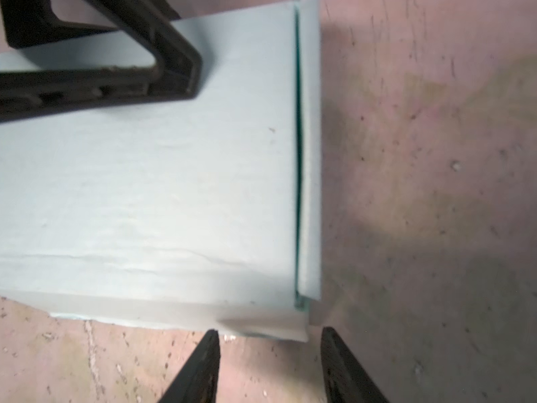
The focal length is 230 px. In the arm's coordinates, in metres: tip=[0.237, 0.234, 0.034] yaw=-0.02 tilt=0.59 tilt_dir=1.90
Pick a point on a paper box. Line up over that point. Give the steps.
Paper box: pixel (148, 175)
Going straight down, the gripper lands at: (275, 319)
Error right in the image ≈ -0.041 m
Error up in the image ≈ 0.063 m
Image right, in the arm's axes = (cos(yaw), sin(yaw)) = (cos(-0.02), sin(-0.02)) = (1.000, -0.020)
Image up, in the arm's axes = (-sin(yaw), cos(yaw)) = (0.020, 1.000)
Move = error right · image right + error up · image up = -0.041 · (1.000, -0.020) + 0.063 · (0.020, 1.000) = (-0.040, 0.064) m
Goal = tip + move = (0.237, 0.234) + (-0.040, 0.064) = (0.197, 0.298) m
Distance to move = √((-0.040)² + 0.064²) = 0.075 m
Lined up before the move (within 0.02 m)? 0.075 ≥ 0.02, so no
